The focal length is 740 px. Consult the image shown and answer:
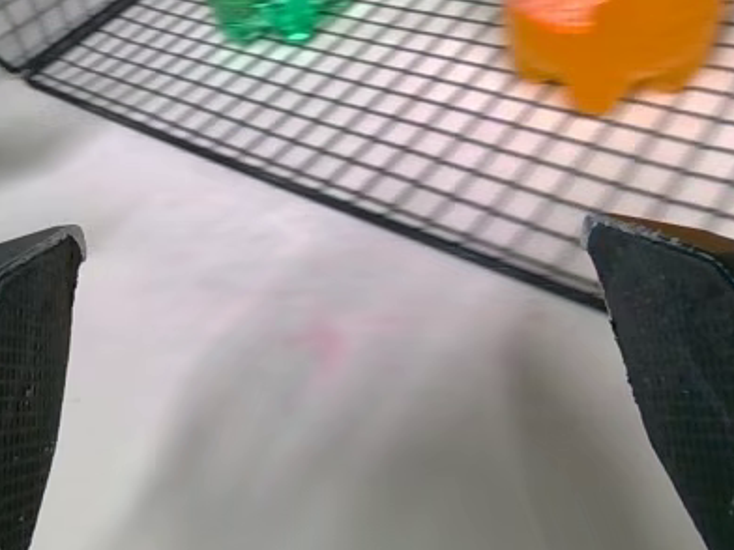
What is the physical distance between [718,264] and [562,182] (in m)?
0.142

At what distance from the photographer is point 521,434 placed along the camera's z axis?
0.548ft

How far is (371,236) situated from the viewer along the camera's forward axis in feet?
0.708

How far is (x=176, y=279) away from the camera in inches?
8.46

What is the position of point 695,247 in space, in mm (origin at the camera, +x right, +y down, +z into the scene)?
(35, -3, 84)

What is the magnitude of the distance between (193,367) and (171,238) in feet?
0.170

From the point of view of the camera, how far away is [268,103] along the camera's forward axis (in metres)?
0.271

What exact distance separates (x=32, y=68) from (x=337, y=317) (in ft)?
0.691

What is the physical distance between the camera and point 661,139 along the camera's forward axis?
223 millimetres

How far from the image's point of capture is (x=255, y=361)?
192 mm

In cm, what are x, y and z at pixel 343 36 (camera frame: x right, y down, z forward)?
(-0.9, -9.6, 29.4)

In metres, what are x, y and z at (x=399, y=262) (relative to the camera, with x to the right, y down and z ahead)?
(0.009, -0.004, 0.207)

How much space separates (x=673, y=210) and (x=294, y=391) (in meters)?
0.110

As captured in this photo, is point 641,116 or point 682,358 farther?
point 641,116

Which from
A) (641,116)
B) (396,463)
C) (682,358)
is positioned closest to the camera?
(682,358)

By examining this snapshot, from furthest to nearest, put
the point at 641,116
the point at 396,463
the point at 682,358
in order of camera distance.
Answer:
the point at 641,116
the point at 396,463
the point at 682,358

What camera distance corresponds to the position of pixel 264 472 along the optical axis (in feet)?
0.558

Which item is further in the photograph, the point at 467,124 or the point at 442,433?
the point at 467,124

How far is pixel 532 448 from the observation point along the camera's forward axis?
0.540 feet

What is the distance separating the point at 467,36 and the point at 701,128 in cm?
9.2

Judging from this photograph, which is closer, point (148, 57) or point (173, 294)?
point (173, 294)

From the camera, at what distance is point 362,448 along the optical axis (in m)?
0.171

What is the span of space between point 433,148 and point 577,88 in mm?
46
